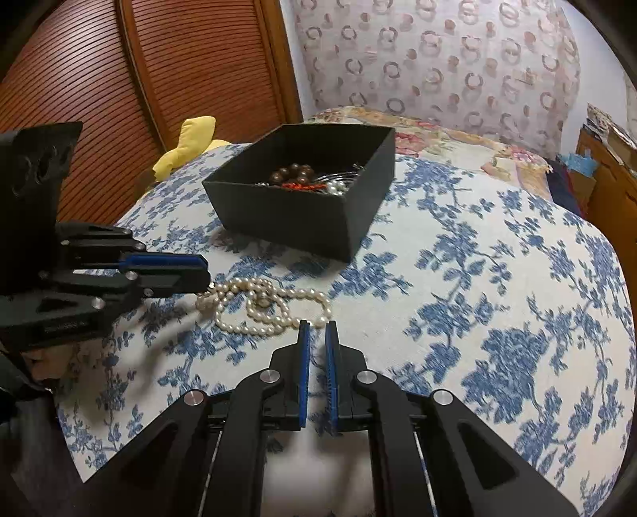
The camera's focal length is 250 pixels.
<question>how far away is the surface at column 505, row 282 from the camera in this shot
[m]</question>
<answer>About 0.136 m.</answer>
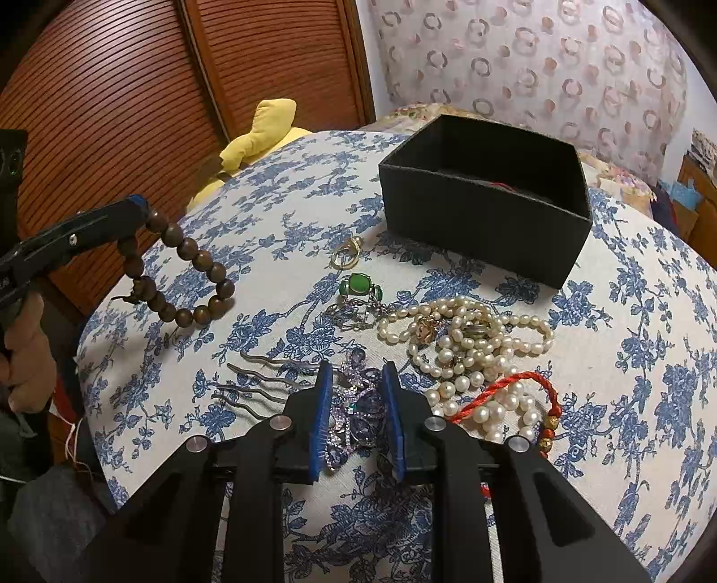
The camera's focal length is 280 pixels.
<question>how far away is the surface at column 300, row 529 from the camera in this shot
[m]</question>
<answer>About 0.092 m.</answer>
